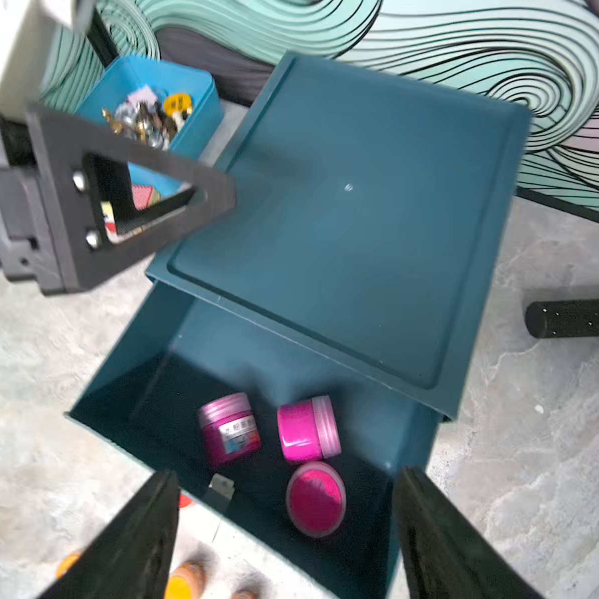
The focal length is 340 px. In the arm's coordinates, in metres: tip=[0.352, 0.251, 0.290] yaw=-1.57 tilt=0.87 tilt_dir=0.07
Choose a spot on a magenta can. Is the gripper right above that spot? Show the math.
Magenta can: pixel (304, 421)
Spot straight below the gripper: (296, 468)
Error right in the picture: about 0.005 m
Error up in the picture: about 0.026 m
Picture right, in the arm's axes = (cos(yaw), sin(yaw)) = (cos(-1.57), sin(-1.57)) = (0.001, -1.000)
Picture up, in the arm's axes = (-sin(yaw), cos(yaw)) = (1.000, 0.001)
Move = error right * picture right + error up * picture up = 0.005 * (0.001, -1.000) + 0.026 * (1.000, 0.001) = (0.026, -0.005) m
Goal = tip + move = (0.352, 0.251) + (0.026, -0.005) = (0.378, 0.246) m
Distance to move = sqrt(0.026^2 + (-0.005)^2) = 0.026 m
Lined up (within 0.02 m)? 0.026 >= 0.02, so no
